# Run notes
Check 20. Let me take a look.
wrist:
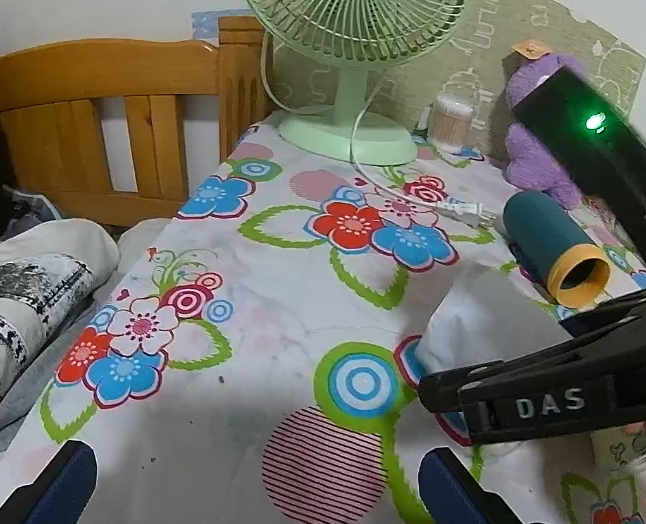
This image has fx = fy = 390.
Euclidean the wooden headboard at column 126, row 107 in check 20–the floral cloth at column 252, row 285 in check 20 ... 49.1 cm
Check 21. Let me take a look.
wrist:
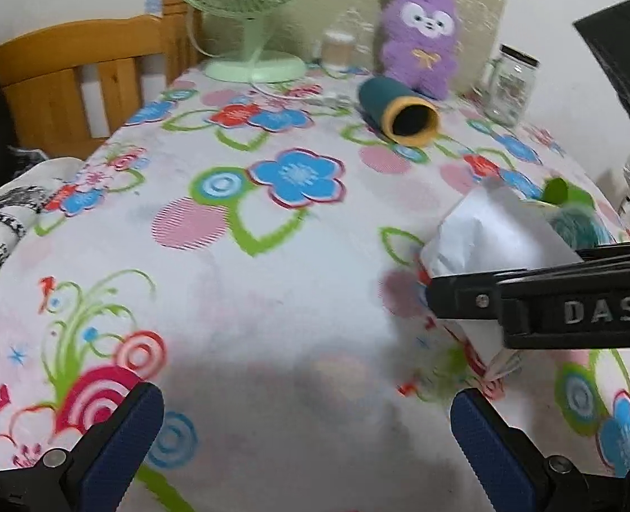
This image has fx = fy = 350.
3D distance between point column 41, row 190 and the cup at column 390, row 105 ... 50.5 cm
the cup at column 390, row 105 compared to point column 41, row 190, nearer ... the cup at column 390, row 105
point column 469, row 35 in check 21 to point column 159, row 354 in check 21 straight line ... 72.5 cm
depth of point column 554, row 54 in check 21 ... 52.0 cm
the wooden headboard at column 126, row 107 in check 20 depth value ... 54.7 cm
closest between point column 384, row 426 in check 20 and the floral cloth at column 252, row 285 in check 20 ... point column 384, row 426 in check 20
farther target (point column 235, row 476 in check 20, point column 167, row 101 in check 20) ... point column 167, row 101 in check 20
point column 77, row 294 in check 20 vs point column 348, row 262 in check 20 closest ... point column 348, row 262 in check 20
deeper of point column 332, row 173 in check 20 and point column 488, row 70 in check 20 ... point column 488, row 70 in check 20
